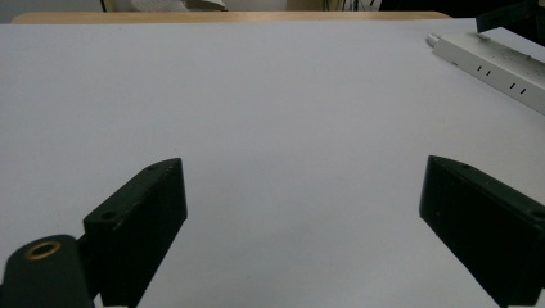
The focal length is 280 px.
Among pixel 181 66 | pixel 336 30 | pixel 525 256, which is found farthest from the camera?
pixel 336 30

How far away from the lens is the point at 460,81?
352 millimetres

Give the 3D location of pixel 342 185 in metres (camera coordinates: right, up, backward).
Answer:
(0.051, -0.023, -0.204)

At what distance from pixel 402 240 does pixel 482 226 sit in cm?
11.3

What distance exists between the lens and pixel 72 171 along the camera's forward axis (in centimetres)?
18.2

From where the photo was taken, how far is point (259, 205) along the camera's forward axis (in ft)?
0.60

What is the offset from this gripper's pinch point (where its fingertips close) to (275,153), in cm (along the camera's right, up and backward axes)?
(-0.7, 0.8, -10.4)

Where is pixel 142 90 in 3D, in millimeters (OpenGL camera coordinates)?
(-119, 58, -253)

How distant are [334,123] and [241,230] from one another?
0.448ft

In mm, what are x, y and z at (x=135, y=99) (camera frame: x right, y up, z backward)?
(-120, 48, -243)

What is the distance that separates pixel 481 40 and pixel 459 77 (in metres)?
0.10

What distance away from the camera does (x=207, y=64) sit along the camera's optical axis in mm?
298

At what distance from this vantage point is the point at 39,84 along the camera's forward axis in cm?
24.0

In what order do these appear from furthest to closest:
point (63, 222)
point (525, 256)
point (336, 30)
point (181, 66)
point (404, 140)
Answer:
1. point (336, 30)
2. point (181, 66)
3. point (404, 140)
4. point (63, 222)
5. point (525, 256)

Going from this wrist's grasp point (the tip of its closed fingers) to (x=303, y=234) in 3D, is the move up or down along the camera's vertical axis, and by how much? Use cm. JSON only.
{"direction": "down", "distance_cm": 4.2}

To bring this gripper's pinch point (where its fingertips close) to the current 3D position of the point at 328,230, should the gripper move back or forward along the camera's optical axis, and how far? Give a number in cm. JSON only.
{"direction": "forward", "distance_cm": 6.2}

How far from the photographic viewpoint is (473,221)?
0.249 feet

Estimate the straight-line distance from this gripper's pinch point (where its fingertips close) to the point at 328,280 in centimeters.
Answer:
7.7

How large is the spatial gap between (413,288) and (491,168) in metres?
0.15

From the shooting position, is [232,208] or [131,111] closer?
[232,208]

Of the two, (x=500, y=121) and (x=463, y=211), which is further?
(x=500, y=121)

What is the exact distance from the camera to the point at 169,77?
0.27 metres

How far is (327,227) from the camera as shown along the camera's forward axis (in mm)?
177

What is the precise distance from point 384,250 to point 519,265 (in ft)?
0.37

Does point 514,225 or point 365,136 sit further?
point 365,136

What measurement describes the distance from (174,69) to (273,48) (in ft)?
0.42

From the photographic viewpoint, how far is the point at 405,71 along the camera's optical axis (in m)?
0.35
